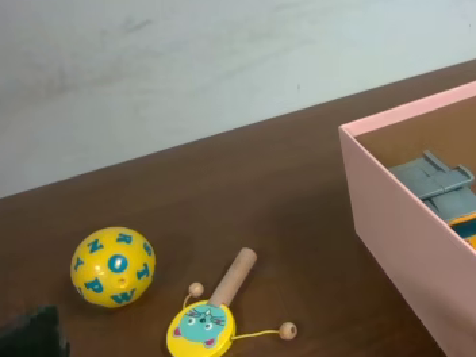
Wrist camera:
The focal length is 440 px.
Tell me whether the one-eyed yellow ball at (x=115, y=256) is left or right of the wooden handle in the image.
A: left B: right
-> A
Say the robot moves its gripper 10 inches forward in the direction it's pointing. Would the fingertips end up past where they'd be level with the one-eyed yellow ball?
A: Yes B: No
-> A
